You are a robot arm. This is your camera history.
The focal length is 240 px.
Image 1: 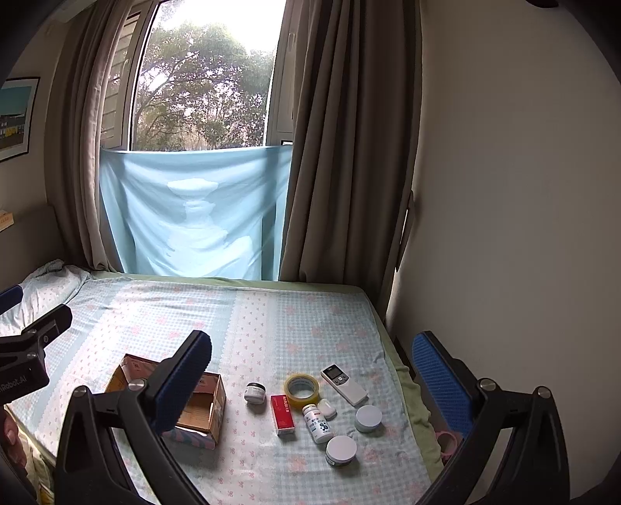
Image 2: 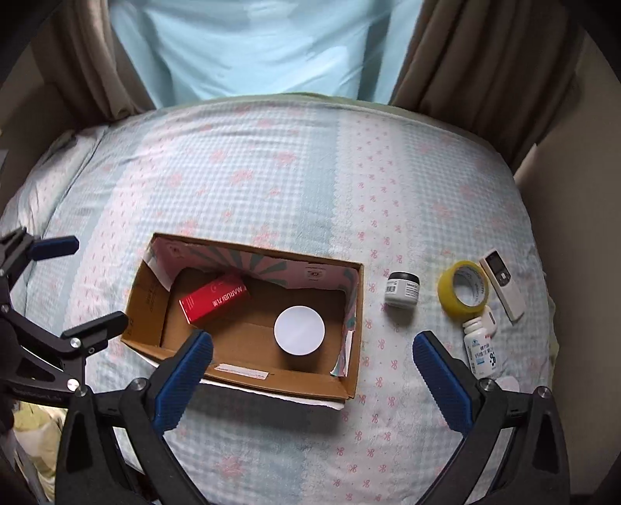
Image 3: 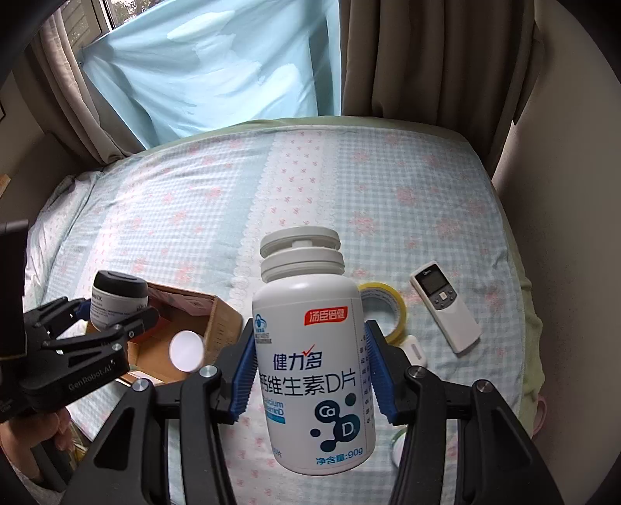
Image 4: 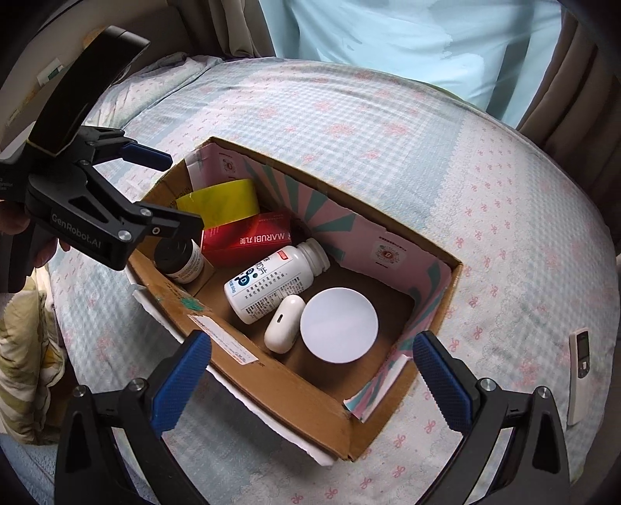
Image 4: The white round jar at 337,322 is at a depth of 20cm.
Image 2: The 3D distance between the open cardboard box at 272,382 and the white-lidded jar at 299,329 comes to 8cm.
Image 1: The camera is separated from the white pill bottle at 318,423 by 48cm.
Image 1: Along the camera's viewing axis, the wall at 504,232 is 50cm out.
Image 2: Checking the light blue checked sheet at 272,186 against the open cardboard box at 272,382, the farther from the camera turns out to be the light blue checked sheet.
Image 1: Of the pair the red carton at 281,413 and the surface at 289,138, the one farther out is the surface at 289,138.
